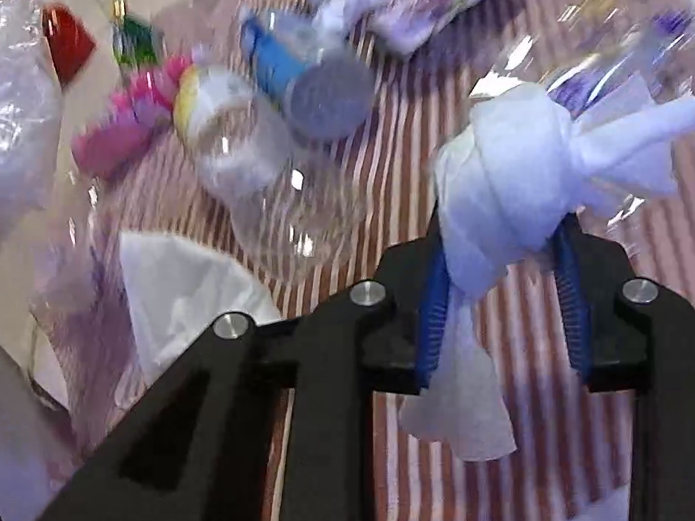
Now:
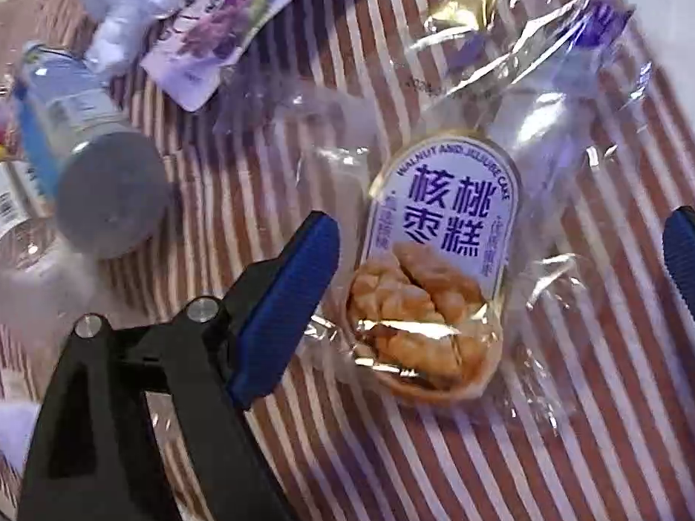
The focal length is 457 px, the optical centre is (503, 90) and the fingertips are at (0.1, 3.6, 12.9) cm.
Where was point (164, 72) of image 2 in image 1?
[390, 26]
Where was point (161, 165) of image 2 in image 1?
[370, 90]
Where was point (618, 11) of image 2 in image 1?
[683, 19]
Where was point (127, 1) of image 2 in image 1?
out of view
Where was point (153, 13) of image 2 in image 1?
[367, 3]
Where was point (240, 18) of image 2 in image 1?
[447, 1]
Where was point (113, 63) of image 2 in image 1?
[334, 28]
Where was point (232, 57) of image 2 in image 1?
[440, 23]
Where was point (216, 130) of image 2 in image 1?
[416, 72]
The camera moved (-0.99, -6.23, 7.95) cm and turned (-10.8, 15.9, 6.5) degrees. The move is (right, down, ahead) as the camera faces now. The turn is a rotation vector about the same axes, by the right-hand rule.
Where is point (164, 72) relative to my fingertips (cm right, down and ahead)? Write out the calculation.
Same point in image 1: (390, 26)
Lens distortion: large, but it mostly cancels out here
With the camera's turn undone = (390, 26) rotated by (10.8, -15.9, -6.5) degrees = (218, -56)
Disparity in y = -56 - 72 = -128 px
Pixels from centre = -56 - 90 = -146 px
Depth = (focal length * move down - pixels from centre * move ahead) / disparity = (457 * (-6.23) - (-146) * 7.95) / (-128) = (-2847.11 - (-1160.7)) / (-128) = -1686.41 / (-128) = 13.2 cm
Right of the camera ≈ -12.3 cm
Down from the camera ≈ -0.6 cm
From the fingertips = (right, down, depth) - fingertips = (-12.3, -0.6, 13.2) - (0.1, 3.6, 12.9) = (-12.4, -4.2, 0.3) cm
Between the fingers? no
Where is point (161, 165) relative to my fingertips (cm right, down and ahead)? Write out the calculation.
Same point in image 1: (370, 90)
Lens distortion: too large to triangulate
Depth ≈ 13.7 cm
Right of the camera ≈ -13.1 cm
Down from the camera ≈ 2.9 cm
From the fingertips = (right, down, depth) - fingertips = (-13.1, 2.9, 13.7) - (0.1, 3.6, 12.9) = (-13.2, -0.7, 0.8) cm
Between the fingers? no
